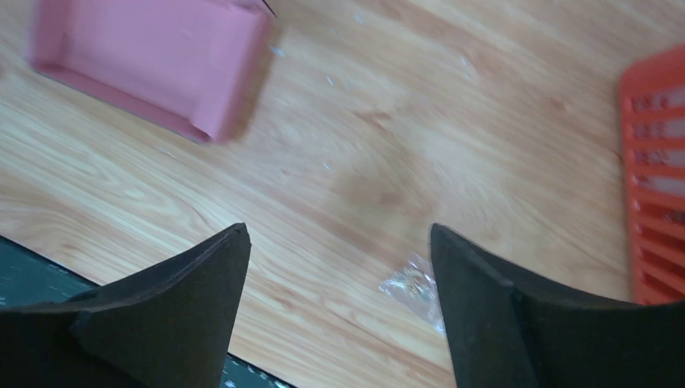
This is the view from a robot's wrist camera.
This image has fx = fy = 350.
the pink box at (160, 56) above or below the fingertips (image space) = above
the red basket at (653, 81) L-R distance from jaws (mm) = 159 right
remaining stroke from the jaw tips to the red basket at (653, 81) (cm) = 7
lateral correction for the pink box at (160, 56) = left
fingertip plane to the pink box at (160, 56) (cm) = 13
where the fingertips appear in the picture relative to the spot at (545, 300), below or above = above
